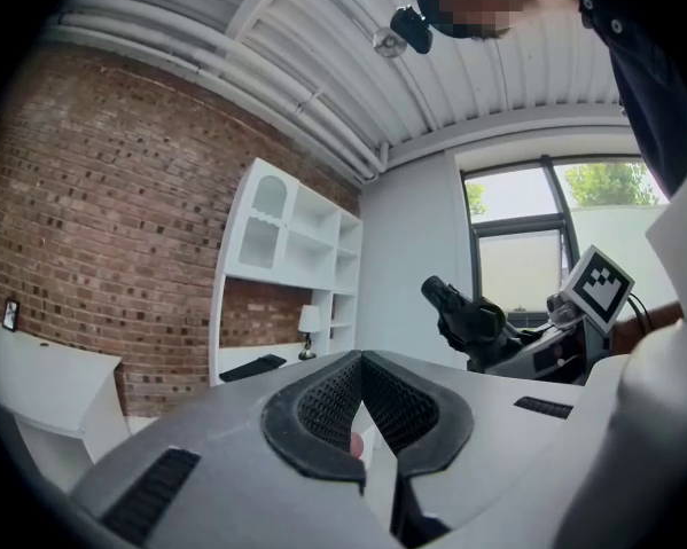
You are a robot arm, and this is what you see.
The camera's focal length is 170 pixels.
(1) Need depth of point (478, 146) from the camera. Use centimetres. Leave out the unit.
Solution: 110.3
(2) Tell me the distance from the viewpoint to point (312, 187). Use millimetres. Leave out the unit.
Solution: 1490
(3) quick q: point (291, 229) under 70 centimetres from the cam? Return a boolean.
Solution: False
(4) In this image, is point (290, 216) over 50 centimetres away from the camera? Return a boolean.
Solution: True
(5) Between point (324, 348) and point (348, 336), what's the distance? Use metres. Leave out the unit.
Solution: 0.278
